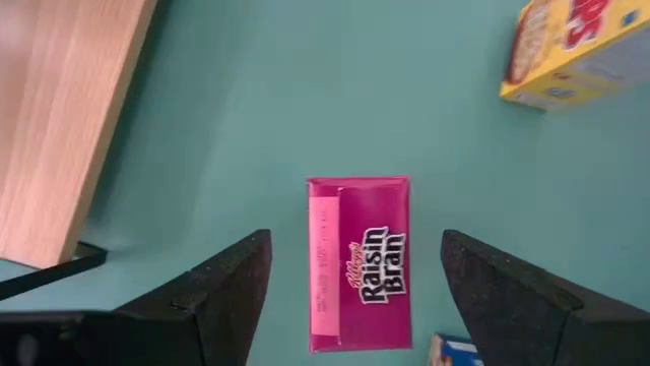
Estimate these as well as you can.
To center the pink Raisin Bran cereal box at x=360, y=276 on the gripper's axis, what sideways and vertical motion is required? right 0.2 centimeters, down 2.1 centimeters
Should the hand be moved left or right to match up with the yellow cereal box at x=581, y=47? right
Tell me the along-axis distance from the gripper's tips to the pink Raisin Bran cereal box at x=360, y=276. 1.2 centimeters
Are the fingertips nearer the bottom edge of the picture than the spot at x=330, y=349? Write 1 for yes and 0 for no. 0
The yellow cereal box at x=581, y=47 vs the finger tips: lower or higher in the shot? higher
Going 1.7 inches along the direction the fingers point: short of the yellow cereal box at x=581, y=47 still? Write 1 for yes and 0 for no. 1
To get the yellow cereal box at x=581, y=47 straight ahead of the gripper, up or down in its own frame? up
